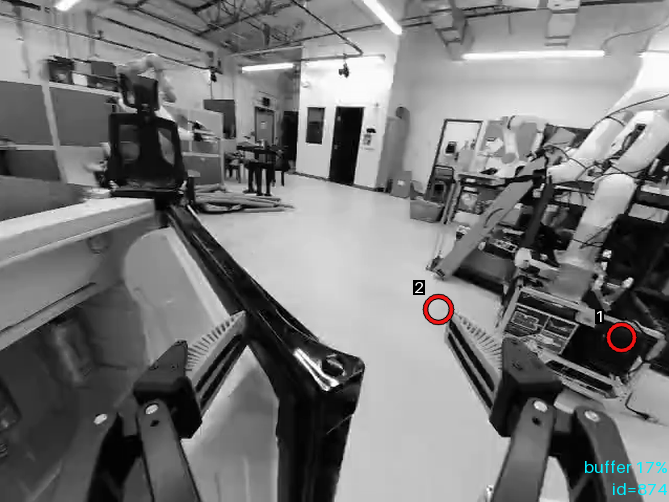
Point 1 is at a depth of 38.3 inches.
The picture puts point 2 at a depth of 68.4 inches.
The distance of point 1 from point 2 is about 35.6 inches.
